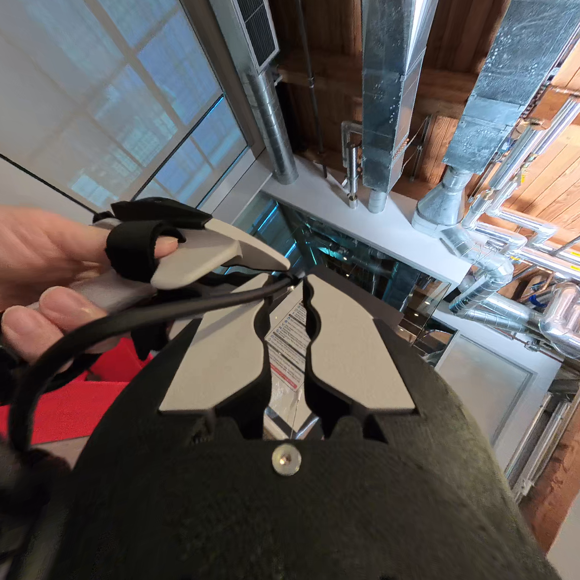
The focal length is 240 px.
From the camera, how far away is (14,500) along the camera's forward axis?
0.064 m

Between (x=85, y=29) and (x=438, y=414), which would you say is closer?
(x=438, y=414)

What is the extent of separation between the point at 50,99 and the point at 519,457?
21.515 feet

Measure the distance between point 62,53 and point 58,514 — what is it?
3098 mm

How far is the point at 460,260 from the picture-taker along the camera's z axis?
8.696ft

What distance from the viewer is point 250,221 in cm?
389.6

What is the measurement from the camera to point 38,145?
2.008m

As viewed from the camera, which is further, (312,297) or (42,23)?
(42,23)

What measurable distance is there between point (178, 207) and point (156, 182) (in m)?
3.359

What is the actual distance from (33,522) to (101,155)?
126.04 inches

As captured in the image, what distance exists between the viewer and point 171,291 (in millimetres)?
165

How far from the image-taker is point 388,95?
1735 mm

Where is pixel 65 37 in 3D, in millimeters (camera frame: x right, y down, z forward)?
(-1702, -1910, 1844)

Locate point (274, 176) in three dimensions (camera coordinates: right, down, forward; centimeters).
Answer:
(-24.3, -173.2, 372.6)

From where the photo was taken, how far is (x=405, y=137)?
7.124 ft

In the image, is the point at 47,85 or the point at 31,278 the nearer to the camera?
the point at 31,278

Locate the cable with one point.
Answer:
[175,309]

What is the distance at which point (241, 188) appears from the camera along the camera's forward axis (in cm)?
364.7
